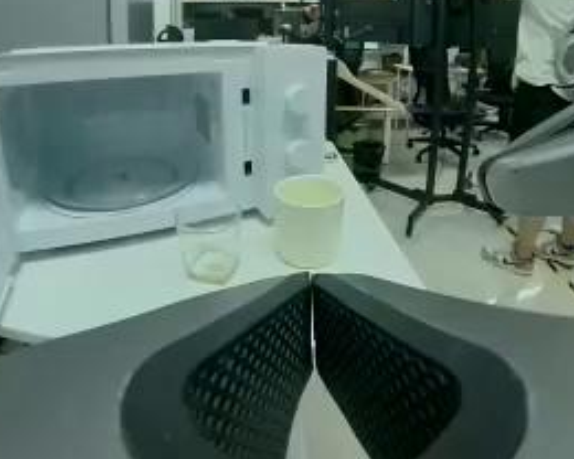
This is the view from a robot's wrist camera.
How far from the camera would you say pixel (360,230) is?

487 mm

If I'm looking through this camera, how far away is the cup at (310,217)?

380 mm

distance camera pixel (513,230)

1806 mm

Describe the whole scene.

An open white microwave sits on a white table, with a clear glass and a pale cream cup in front of it. A gripper's two dark, textured fingers are in the foreground. Behind the table is a room with office chairs, a black stand and a person partly in view on the right.

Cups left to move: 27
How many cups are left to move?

27 cups

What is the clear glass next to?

The cream cup

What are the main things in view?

Microwave, clear glass, cream cup, table, gripper, person

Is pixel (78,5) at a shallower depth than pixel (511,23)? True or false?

True

